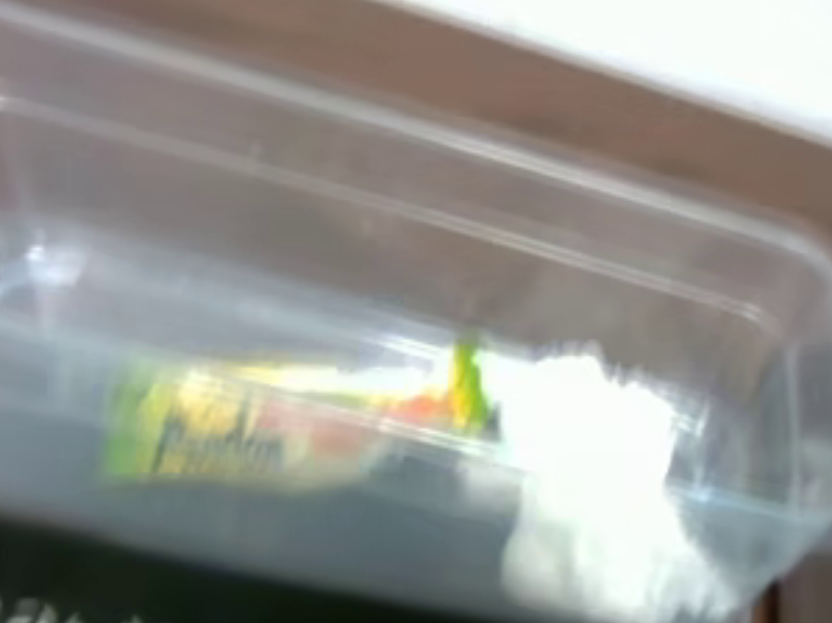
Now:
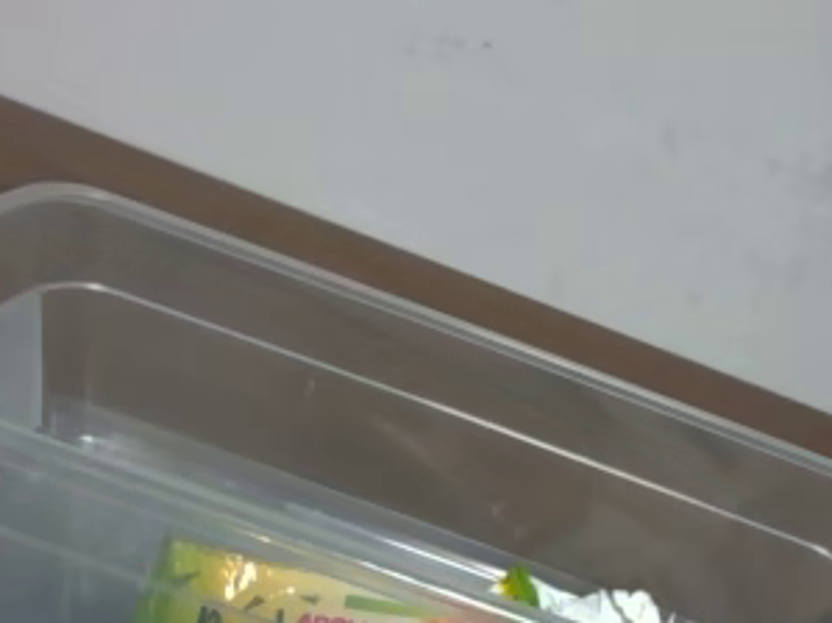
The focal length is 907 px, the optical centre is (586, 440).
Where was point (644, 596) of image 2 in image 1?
[593, 353]
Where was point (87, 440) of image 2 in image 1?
[36, 254]
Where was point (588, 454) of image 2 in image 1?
[522, 232]
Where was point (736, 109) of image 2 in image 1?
out of view
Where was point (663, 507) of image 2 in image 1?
[601, 278]
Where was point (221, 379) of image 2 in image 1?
[150, 182]
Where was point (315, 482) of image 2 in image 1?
[266, 274]
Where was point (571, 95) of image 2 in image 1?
out of view
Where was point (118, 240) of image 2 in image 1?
[8, 47]
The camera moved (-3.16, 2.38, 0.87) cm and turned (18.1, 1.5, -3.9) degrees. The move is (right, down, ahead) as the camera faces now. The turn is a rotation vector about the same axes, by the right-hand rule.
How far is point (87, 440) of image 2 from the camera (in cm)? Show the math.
In image 1: (36, 254)
Lens distortion: small
Corrected for the turn = (36, 254) rotated by (-18.1, -1.5, 3.9) degrees = (19, 505)
Parallax in x = 19 - 87 = -68 px
Pixels from centre = 19 - 586 = -567 px
Depth = (focal length * move right - pixels from centre * move ahead) / parallax = (907 * (-3.16) - (-567) * 0.87) / (-68) = (-2866.12 - (-493.29)) / (-68) = -2372.83 / (-68) = 34.9 cm
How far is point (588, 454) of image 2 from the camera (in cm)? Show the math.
In image 1: (522, 232)
Lens distortion: small
Corrected for the turn = (522, 232) rotated by (-18.1, -1.5, 3.9) degrees = (504, 517)
Parallax in x = 504 - 588 = -84 px
Pixels from centre = 504 - 586 = -82 px
Depth = (focal length * move right - pixels from centre * move ahead) / parallax = (907 * (-3.16) - (-82) * 0.87) / (-84) = (-2866.12 - (-71.34)) / (-84) = -2794.78 / (-84) = 33.3 cm
